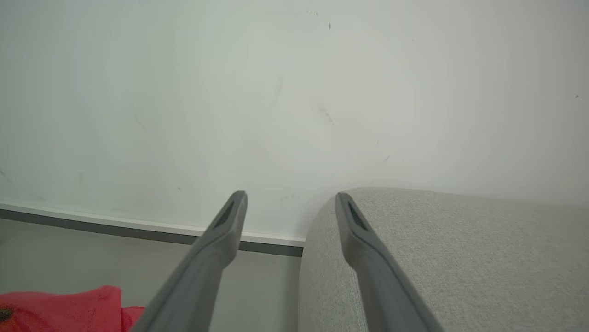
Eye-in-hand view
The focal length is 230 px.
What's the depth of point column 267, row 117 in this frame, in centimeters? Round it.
Estimated at 49cm.
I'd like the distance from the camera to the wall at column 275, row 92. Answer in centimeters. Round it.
It's roughly 47cm from the lens.
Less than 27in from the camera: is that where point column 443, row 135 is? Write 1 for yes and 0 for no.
1
